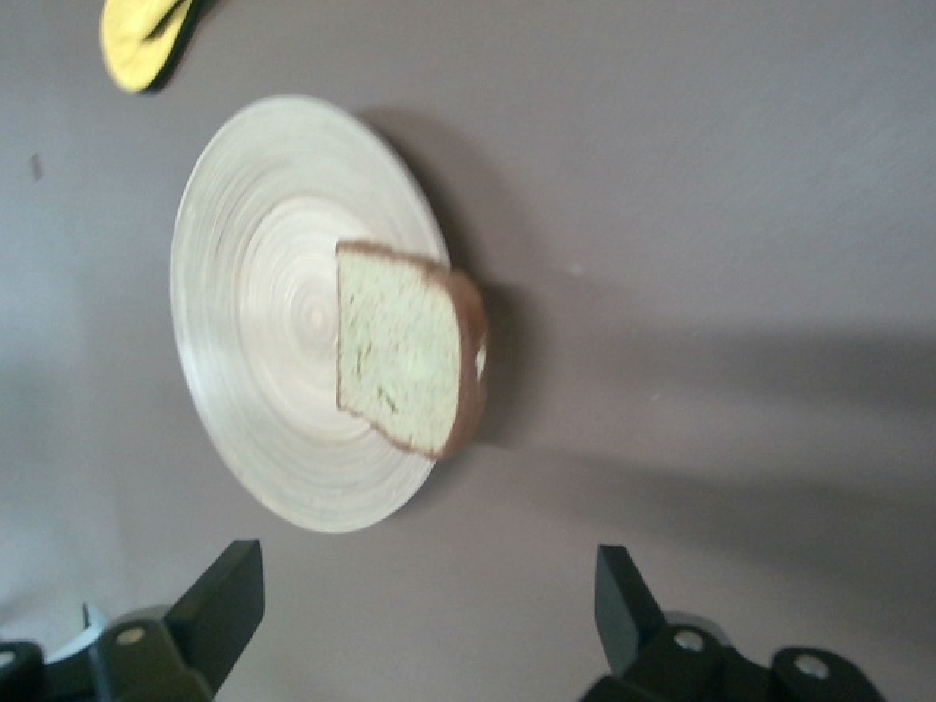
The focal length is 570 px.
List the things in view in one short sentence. In view are a slice of bread, a round plate, part of a yellow object with a dark edge, and two black gripper fingers.
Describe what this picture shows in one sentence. A slice of bread rests partly over the edge of a round, pale plate on a grayish surface, with two black gripper fingers at the bottom and part of a yellow object with a dark edge at the top left.
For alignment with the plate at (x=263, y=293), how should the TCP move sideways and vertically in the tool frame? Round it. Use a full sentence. 6 inches to the left and 3 inches up should do it.
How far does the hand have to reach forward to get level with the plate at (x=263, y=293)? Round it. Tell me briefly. About 11 inches along the axis.
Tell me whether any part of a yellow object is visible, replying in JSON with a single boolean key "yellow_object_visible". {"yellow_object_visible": true}
